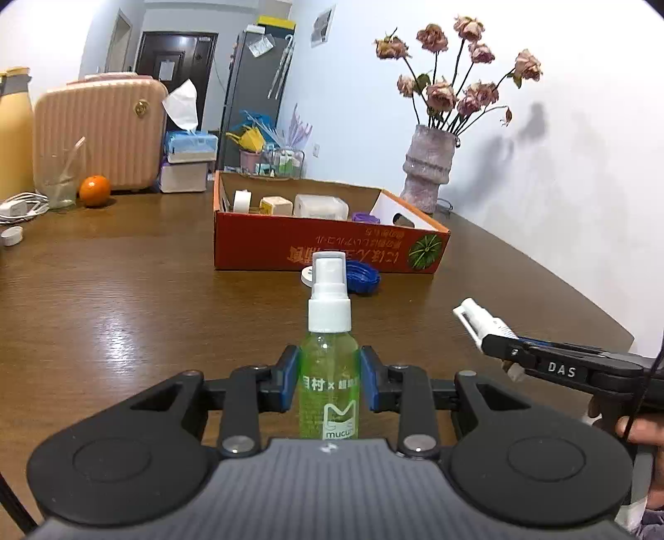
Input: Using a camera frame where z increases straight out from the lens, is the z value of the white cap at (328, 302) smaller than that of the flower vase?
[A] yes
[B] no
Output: A
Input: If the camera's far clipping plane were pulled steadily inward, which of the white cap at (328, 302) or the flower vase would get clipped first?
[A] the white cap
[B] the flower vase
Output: B
